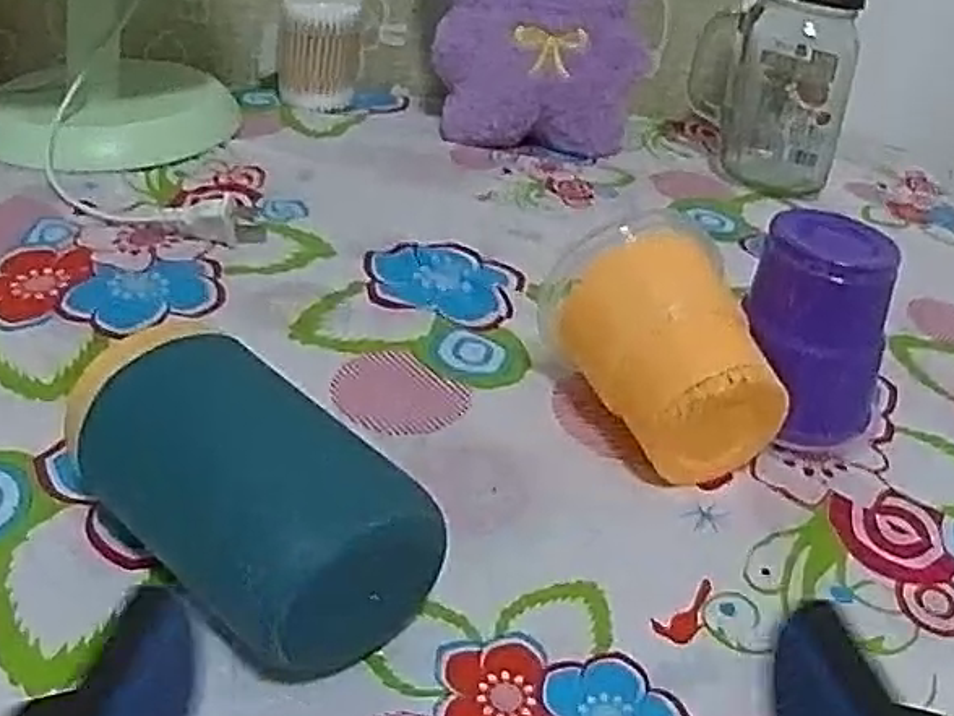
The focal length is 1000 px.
Q1. If the orange cup at x=641, y=310 rolls and bumps the purple cup at x=821, y=273, does the purple cup at x=821, y=273 get pushed left or right as the camera sees it?
A1. Right

Q2. Scanning the picture left to right like English text, which would you reach first, the orange cup at x=641, y=310 or the purple cup at x=821, y=273?
A2. The orange cup

